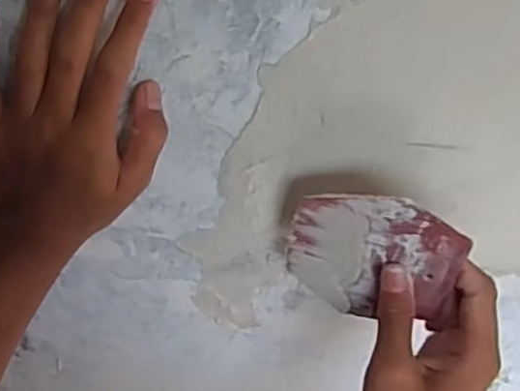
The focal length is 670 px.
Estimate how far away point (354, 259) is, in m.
0.39
